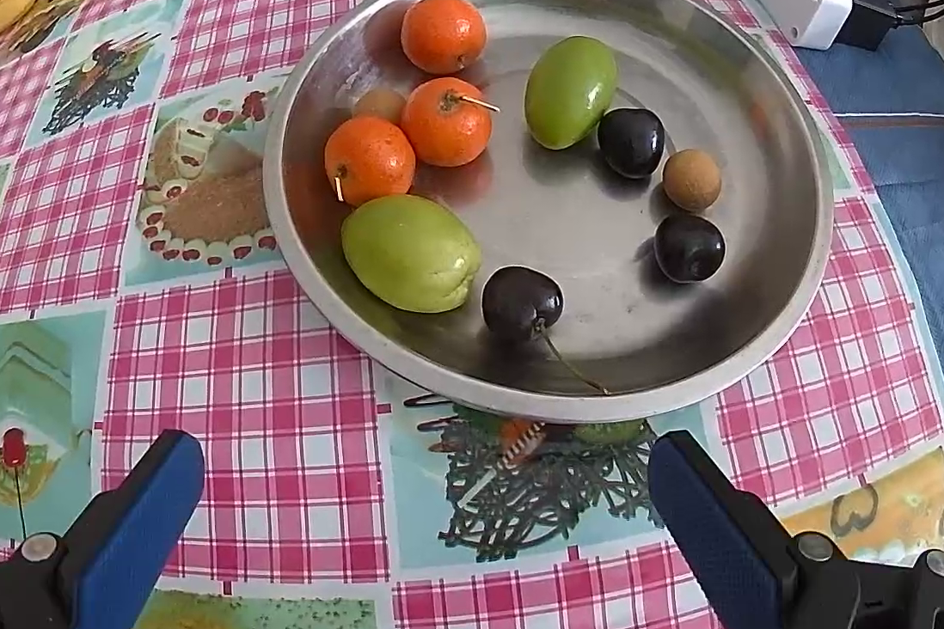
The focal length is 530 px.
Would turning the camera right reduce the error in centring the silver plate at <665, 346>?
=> yes
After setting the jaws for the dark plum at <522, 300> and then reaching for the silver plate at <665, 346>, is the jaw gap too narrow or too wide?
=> too narrow
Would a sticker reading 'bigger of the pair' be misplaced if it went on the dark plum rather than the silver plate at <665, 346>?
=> yes
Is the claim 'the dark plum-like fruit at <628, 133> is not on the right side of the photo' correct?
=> no
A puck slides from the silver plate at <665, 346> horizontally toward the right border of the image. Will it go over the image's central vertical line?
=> no
